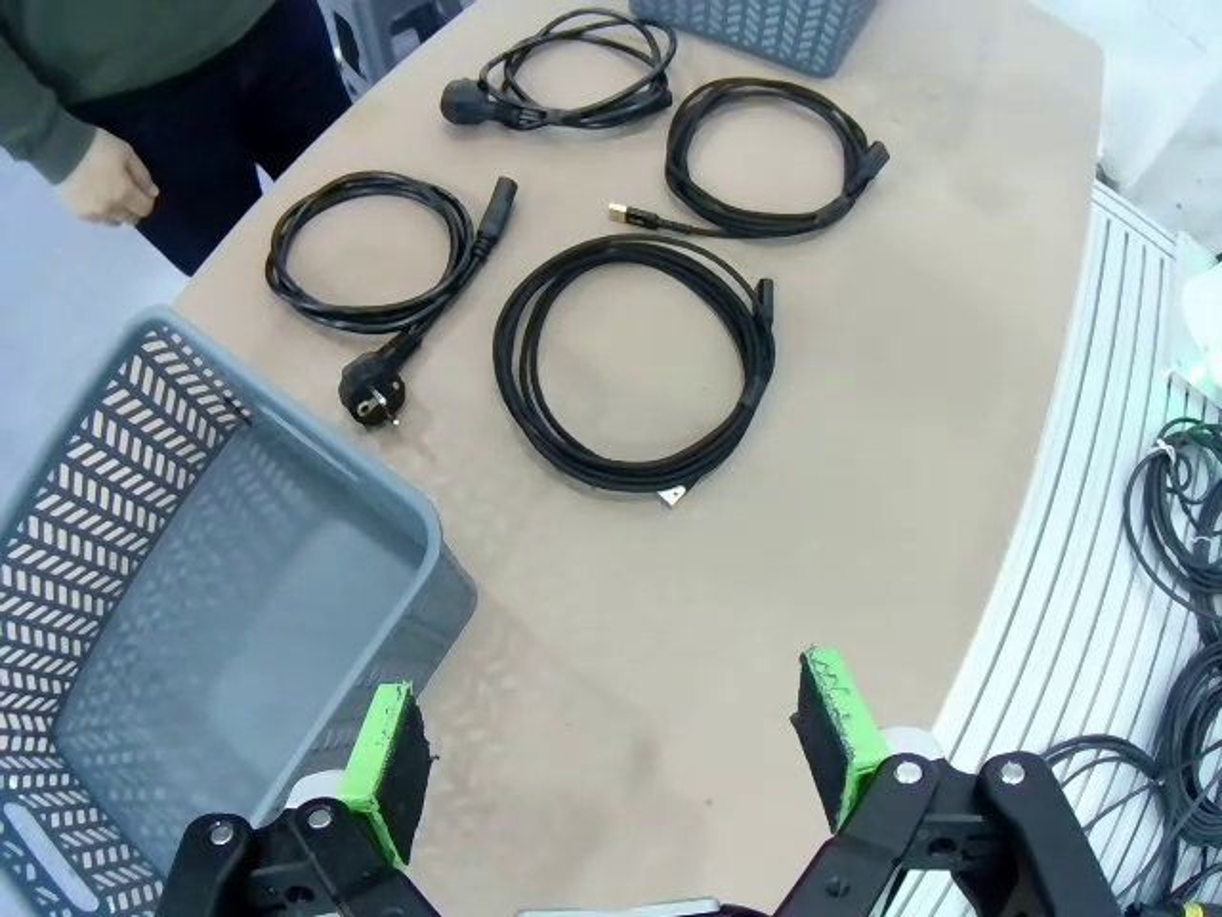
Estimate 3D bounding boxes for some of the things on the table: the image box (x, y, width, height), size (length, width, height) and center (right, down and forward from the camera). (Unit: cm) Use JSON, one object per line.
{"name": "black power cord", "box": [265, 172, 252, 256], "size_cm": [18.8, 18.4, 3.0], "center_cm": [-17.9, -12.6, 42.9]}
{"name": "coiled black cable", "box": [265, 172, 226, 162], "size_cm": [16.4, 14.2, 1.7], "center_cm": [-16.7, -14.6, 44.4]}
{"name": "black power cord", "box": [493, 233, 282, 273], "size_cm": [18.0, 16.3, 1.9], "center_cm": [1.6, -6.8, 41.4]}
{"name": "black power cord", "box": [609, 78, 281, 161], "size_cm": [19.3, 15.7, 2.7], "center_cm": [11.2, -21.7, 46.2]}

